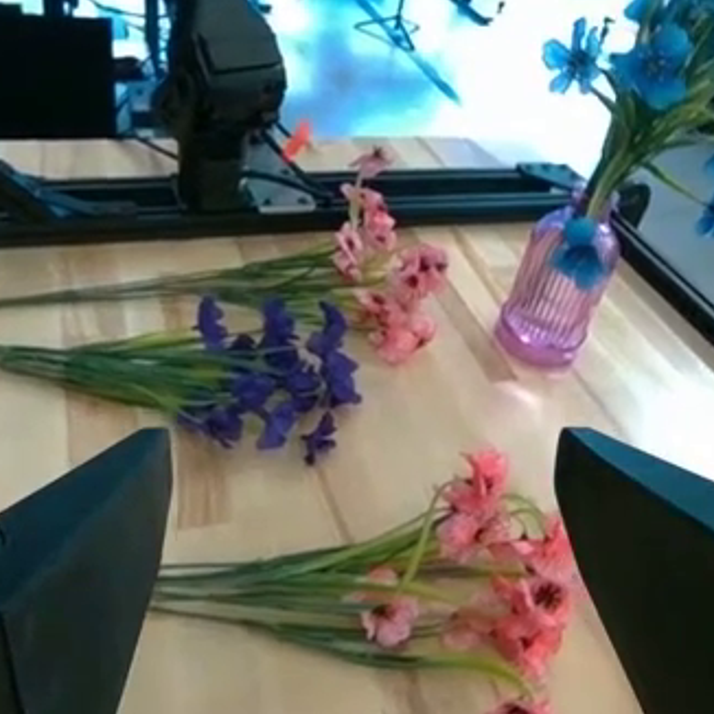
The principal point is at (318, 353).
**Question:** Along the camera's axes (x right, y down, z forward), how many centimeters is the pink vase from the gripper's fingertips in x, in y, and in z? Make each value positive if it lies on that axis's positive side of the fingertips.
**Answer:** [15.6, -4.3, 39.3]

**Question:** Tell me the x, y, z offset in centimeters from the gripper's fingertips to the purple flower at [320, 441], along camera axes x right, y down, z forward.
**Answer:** [-0.6, 4.1, 32.0]

